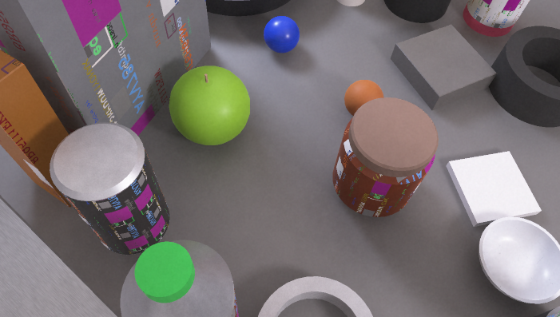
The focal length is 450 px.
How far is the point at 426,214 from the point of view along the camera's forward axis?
452 mm

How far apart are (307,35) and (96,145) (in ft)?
1.067

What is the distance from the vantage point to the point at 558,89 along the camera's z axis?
481 millimetres

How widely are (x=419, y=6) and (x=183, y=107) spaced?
337 millimetres

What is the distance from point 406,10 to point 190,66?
286 millimetres

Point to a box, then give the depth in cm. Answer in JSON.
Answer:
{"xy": [442, 66], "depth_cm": 51.9}

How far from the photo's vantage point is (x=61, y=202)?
1.451 ft

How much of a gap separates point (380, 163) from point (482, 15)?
0.323 metres

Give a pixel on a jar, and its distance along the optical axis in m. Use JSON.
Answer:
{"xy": [384, 156], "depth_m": 0.373}

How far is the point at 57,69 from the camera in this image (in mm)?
336

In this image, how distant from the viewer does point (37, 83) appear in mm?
373

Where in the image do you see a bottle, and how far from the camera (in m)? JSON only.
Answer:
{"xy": [180, 296], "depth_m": 0.249}

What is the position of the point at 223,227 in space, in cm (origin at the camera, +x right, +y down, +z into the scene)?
(-5.4, 6.6, 43.6)

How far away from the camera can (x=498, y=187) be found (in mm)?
461

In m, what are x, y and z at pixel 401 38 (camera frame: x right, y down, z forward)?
(0.156, -0.154, 0.576)

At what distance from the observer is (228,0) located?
1.746 ft

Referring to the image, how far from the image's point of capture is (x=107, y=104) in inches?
16.14
